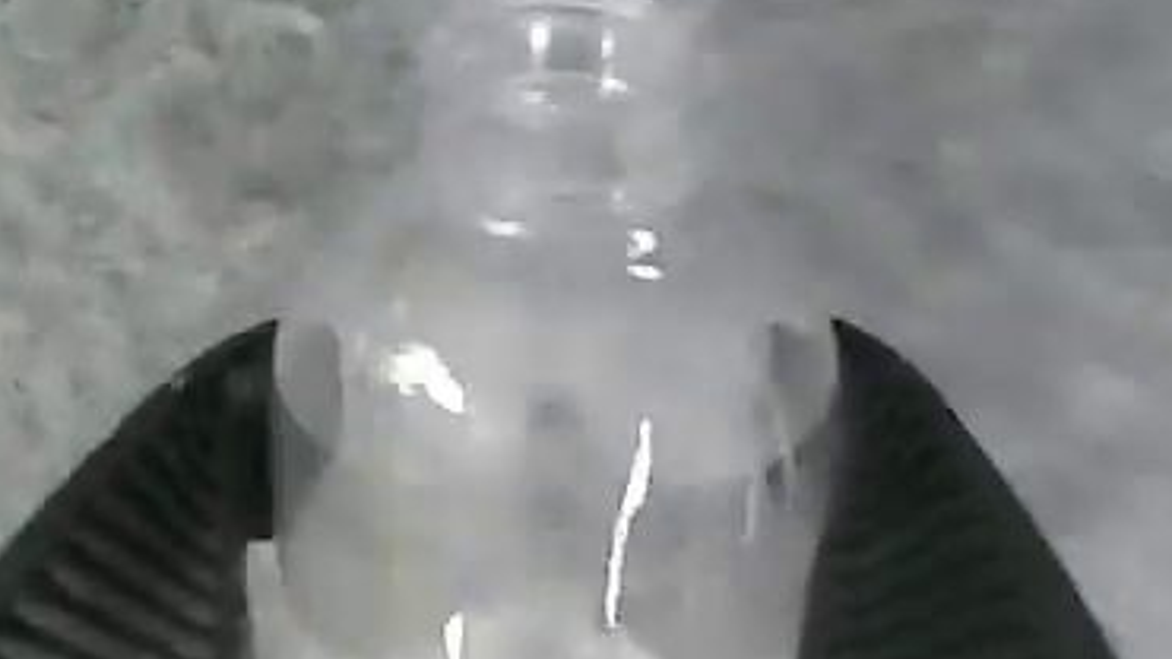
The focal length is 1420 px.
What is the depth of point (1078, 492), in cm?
15.0
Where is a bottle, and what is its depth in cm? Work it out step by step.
Location: (559, 365)
Edges: (279, 411), (830, 422)
Apparent size = sqrt((830 - 279)^2 + (422 - 411)^2) = 551 px
Actual size ≈ 4.5 cm
Distance = focal length * actual size / apparent size = 1420 * 4.5 / 551 = 11.6 cm
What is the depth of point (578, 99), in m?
0.123
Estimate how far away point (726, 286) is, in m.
0.129
